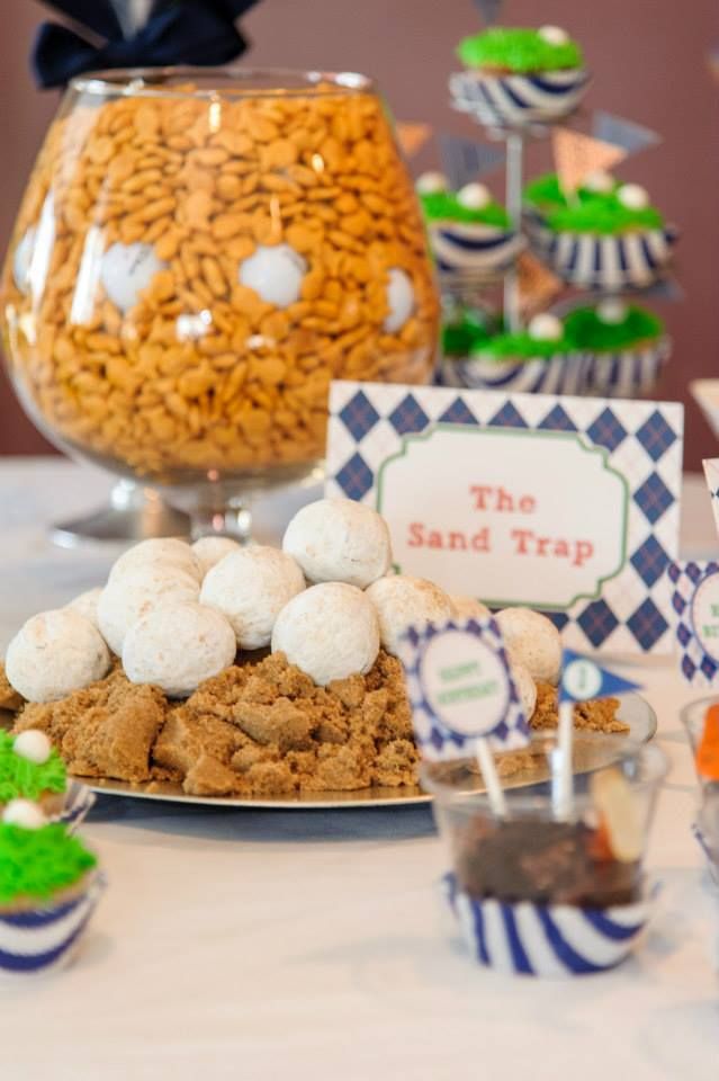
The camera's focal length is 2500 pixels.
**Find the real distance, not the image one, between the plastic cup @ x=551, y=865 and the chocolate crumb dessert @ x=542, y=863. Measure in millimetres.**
around 3 mm

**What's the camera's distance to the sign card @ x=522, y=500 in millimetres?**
around 1183 mm

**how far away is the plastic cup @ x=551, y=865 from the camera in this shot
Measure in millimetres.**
around 807 mm

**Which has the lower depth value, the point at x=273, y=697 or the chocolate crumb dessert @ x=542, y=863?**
the chocolate crumb dessert @ x=542, y=863

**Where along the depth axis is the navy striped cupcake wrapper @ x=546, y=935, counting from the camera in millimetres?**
around 818 mm

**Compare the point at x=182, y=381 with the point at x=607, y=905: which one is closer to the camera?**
the point at x=607, y=905

